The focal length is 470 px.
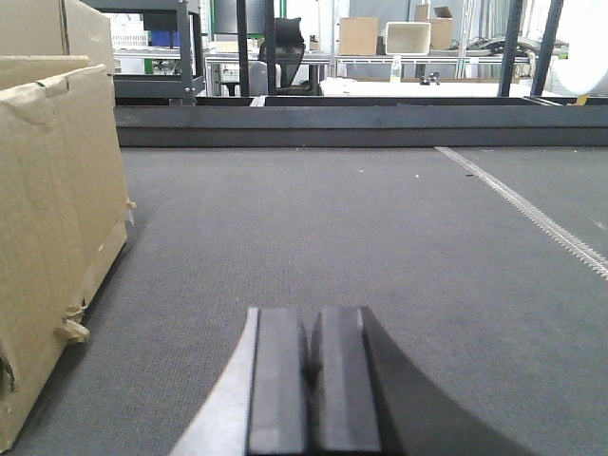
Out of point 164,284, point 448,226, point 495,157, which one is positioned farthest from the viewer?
point 495,157

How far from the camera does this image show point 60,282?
33.8 centimetres

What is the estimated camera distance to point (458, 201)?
65.9 cm

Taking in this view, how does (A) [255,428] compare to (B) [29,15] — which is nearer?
(A) [255,428]

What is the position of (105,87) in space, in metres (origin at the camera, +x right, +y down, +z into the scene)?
(-0.195, -0.123, 0.467)

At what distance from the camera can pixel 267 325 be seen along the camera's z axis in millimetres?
99

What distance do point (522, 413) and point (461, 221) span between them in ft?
1.033

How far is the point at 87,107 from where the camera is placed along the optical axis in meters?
0.409

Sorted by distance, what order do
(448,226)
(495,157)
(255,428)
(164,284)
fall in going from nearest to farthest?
(255,428) < (164,284) < (448,226) < (495,157)

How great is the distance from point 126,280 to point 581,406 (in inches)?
15.26

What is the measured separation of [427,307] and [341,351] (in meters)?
0.346

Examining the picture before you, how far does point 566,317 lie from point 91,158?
1.423 feet

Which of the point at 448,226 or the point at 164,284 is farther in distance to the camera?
the point at 448,226

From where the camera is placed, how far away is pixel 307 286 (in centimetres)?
44.7

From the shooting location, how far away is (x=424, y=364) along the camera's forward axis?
0.351 m

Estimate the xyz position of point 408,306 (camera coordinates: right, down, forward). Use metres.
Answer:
(0.092, 0.084, 0.418)

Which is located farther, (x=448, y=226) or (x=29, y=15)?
(x=29, y=15)

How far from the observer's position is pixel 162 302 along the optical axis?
420 mm

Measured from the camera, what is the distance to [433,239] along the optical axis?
1.790 feet

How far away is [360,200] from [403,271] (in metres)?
0.203

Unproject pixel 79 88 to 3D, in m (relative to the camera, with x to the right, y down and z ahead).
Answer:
(-0.186, -0.102, 0.392)

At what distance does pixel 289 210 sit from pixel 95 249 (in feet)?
0.884

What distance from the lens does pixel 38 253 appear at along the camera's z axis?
0.305 meters
